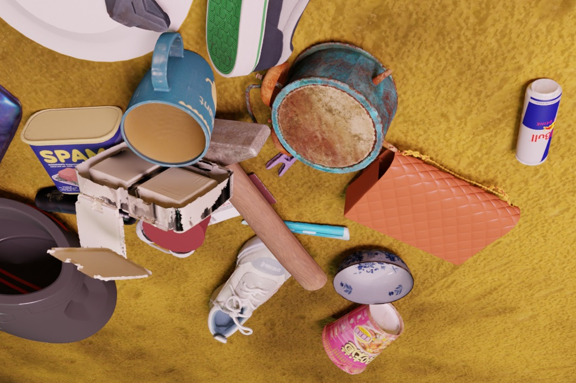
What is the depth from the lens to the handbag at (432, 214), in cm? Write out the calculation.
Opposite edges: (357, 176), (498, 238)
Actual size across the line of sight ≈ 18.5 cm
Size in the image = sqrt((498 - 357)^2 + (238 - 176)^2) = 154 px
Focal length ≈ 540 px
Distance = focal length * actual size / size in the image = 540 * 18.5 / 154 = 64.9 cm
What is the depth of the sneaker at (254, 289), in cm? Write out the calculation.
Opposite edges: (271, 253), (214, 338)
Actual size across the line of sight ≈ 15.7 cm
Size in the image = sqrt((271 - 214)^2 + (338 - 253)^2) = 102 px
Distance = focal length * actual size / size in the image = 540 * 15.7 / 102 = 83.1 cm
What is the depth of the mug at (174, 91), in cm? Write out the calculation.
Opposite edges: (169, 31), (169, 167)
Actual size across the line of sight ≈ 13.3 cm
Size in the image = 167 - 31 = 136 px
Distance = focal length * actual size / size in the image = 540 * 13.3 / 136 = 52.8 cm
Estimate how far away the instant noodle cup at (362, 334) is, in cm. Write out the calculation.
Opposite edges: (332, 361), (390, 303)
Actual size across the line of sight ≈ 13.5 cm
Size in the image = sqrt((390 - 332)^2 + (361 - 303)^2) = 82 px
Distance = focal length * actual size / size in the image = 540 * 13.5 / 82 = 88.9 cm
